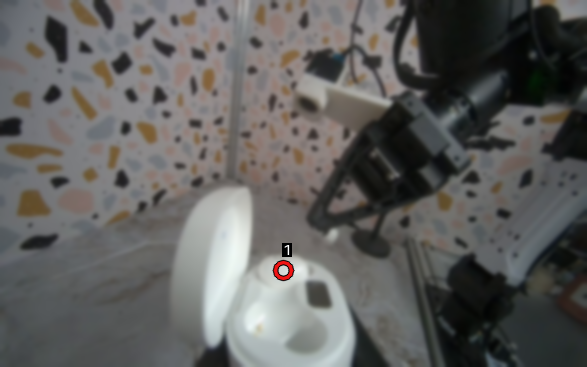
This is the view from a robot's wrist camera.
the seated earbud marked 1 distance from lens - 9 cm
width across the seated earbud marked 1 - 2 cm
